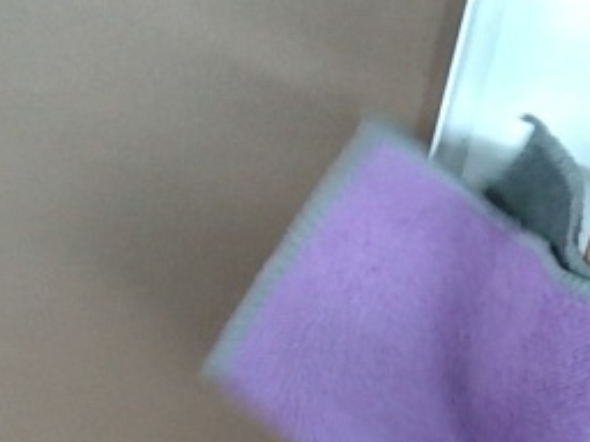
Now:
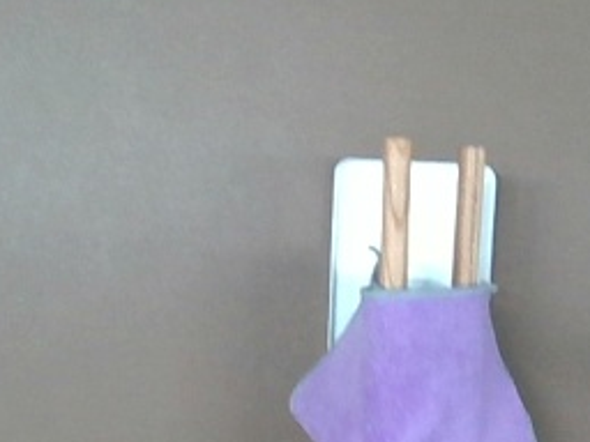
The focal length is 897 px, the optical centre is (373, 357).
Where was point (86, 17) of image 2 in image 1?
out of view
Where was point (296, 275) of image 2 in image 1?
[379, 123]
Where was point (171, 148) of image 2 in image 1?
out of view
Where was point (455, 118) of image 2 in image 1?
out of view
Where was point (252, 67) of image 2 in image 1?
out of view
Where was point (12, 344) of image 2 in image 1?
out of view
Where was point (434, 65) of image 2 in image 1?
out of view
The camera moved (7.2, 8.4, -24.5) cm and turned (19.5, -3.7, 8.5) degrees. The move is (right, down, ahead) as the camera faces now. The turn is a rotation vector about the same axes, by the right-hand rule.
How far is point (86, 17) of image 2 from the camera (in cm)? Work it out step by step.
In image 1: out of view, so can't triangulate
Depth ≈ 57.9 cm
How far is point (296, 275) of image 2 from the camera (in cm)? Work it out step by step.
In image 1: (379, 123)
Lens distortion: small
With the camera's turn undone = (379, 123) rotated by (-19.5, 3.7, -8.5) degrees = (425, 430)
Shift in y = 430 − 275 = 155 px
Pixels from centre = 430 − 357 = 73 px
Depth = (focal length × move down − pixels from centre × move ahead) ÷ shift = (897 × 8.4 − 73 × (-24.5)) ÷ 155 = (7534.8 − (-1788.5)) ÷ 155 = 9323.3 ÷ 155 = 60.2 cm
